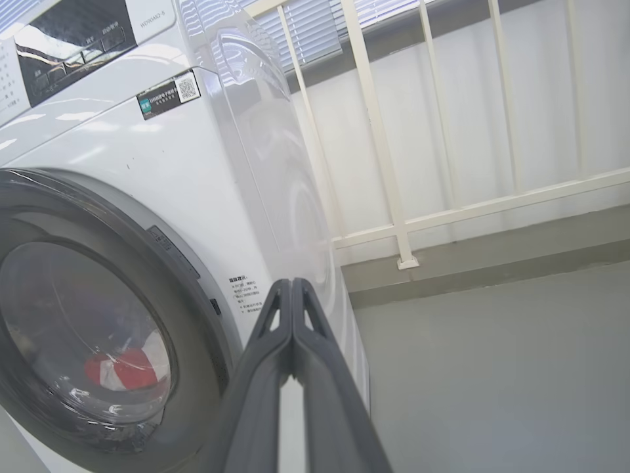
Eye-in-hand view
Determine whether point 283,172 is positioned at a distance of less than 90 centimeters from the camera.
yes
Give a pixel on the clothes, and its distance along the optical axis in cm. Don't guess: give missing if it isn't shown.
125,370, 50.5 centimeters
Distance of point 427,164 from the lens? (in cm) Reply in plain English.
The scene depth at point 427,164 is 107.8 centimeters.
